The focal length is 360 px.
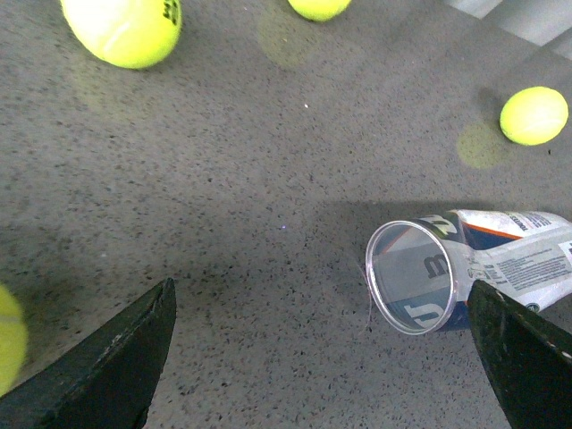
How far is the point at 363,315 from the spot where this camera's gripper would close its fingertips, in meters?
0.17

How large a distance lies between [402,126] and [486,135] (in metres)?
0.14

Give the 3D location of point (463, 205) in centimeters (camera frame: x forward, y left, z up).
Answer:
(36.3, -18.2, 1.5)

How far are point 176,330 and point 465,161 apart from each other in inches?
13.64

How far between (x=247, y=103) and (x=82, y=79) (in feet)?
0.37

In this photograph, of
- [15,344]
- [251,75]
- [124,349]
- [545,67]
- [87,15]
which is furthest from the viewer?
[545,67]

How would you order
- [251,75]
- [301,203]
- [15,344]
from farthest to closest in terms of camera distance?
1. [251,75]
2. [301,203]
3. [15,344]

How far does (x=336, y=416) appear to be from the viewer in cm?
22.6

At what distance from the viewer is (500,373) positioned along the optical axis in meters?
0.09

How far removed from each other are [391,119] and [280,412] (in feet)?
0.93

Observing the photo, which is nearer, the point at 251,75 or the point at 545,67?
the point at 251,75

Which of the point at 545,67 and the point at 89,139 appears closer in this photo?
the point at 89,139

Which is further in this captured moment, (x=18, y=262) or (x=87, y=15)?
(x=87, y=15)

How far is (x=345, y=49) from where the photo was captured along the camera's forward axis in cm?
36.3

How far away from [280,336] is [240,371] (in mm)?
33

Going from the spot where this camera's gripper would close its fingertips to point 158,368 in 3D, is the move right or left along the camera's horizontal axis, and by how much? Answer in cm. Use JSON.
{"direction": "left", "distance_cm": 4.2}

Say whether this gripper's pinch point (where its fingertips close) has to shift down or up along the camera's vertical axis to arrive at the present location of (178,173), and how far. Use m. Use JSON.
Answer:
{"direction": "up", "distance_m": 0.051}

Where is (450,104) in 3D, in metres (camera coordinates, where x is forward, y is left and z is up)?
(0.419, -0.194, 0.137)

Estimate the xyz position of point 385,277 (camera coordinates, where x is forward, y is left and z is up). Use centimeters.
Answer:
(27.4, -7.7, -4.4)

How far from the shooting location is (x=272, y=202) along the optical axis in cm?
25.8

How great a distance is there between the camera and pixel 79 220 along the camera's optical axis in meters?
0.20

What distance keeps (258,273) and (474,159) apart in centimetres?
30.3

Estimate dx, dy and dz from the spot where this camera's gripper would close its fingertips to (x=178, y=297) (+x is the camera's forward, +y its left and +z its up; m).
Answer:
(0.106, 0.071, -0.024)

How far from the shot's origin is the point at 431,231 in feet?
0.75

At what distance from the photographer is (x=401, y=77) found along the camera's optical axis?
0.39 metres

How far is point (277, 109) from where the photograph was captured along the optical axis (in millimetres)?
292

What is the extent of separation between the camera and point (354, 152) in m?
0.32
